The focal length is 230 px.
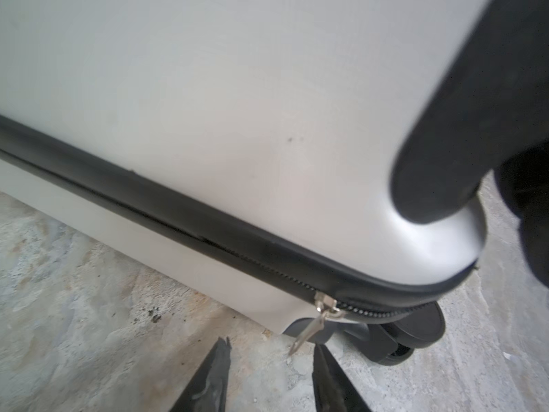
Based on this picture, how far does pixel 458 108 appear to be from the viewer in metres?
0.047

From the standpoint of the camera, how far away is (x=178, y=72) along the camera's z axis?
60 mm

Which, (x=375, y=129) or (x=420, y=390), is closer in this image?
(x=375, y=129)

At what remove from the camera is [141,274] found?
0.603 feet

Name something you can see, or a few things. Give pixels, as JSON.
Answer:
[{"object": "black zipper band", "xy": [166, 217]}]

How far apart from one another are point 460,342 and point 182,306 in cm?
24.3

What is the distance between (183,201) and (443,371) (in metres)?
0.236

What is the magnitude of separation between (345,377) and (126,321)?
6.36 inches

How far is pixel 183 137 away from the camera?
6.8cm

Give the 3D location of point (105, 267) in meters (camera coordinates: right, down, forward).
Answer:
(-0.137, 0.046, 0.182)

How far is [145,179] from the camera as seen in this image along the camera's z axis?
7.9 cm

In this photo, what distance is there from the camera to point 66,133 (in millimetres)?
83

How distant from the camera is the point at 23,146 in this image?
0.090 meters

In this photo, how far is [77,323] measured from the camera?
15.3 centimetres

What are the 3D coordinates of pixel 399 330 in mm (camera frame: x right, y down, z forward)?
(79, 74, 143)

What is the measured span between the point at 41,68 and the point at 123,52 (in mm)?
36

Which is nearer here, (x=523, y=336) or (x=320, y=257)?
(x=320, y=257)

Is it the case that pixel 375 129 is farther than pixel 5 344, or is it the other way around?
pixel 5 344
